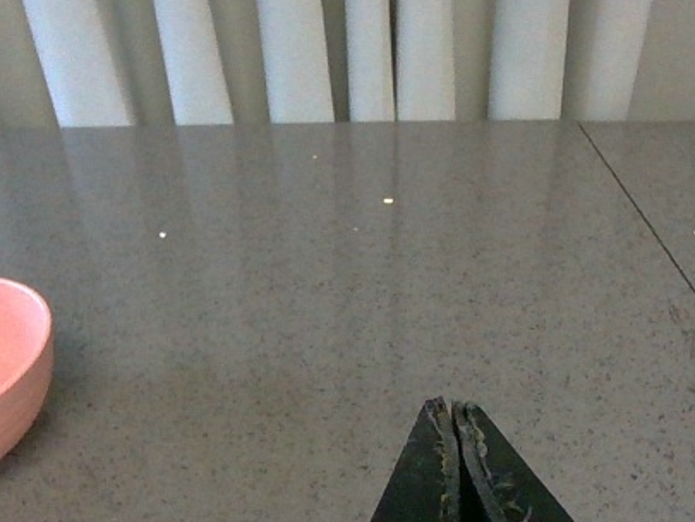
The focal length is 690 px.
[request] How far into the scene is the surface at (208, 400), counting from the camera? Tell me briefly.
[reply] Close to 35.9 cm.
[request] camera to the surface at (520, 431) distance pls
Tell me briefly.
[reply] That's 32.9 cm.
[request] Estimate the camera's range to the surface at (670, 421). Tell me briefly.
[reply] It's 33.0 cm away.
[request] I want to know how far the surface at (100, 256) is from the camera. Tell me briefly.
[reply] The surface at (100, 256) sits about 49.3 cm away.
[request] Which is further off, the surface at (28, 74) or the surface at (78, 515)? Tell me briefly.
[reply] The surface at (28, 74), it's more distant.
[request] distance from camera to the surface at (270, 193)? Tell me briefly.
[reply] The surface at (270, 193) sits about 57.3 cm away.
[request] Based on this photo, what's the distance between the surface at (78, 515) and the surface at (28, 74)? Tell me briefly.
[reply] That's roughly 57.6 cm.
